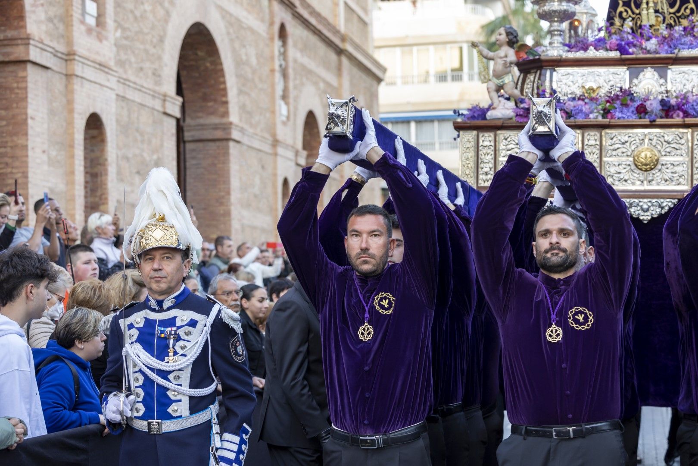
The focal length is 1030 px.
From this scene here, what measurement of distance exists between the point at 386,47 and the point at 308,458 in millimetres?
45737

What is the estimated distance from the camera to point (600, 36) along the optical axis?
9.30 metres

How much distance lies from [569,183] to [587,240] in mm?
343

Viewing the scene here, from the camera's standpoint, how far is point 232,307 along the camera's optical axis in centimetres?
859

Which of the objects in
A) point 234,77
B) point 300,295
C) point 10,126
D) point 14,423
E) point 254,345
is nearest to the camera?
point 14,423

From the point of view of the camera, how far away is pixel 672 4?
9875 mm

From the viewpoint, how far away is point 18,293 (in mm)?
4941

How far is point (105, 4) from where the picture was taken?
15.6 metres

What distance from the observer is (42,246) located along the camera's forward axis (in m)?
9.11

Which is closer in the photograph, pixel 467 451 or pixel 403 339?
pixel 403 339

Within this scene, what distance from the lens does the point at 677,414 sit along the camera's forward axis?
839cm

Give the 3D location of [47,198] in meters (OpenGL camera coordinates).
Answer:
(-2.64, 0.30, -8.98)

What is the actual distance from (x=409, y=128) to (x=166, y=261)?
146 ft

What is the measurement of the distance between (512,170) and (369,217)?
71 cm

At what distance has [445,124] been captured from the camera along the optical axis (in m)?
48.2

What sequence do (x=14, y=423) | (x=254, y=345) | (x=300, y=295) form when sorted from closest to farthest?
(x=14, y=423)
(x=300, y=295)
(x=254, y=345)

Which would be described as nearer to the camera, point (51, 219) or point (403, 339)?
point (403, 339)

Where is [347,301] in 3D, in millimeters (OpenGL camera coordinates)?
(-7, -330, -4930)

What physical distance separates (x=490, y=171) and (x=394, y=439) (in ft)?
15.0

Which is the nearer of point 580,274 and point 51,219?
point 580,274

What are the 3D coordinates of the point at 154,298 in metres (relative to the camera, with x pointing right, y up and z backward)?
(-0.91, -0.30, -4.79)

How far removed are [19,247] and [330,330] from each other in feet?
5.32

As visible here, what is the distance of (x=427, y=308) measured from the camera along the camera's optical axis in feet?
15.9
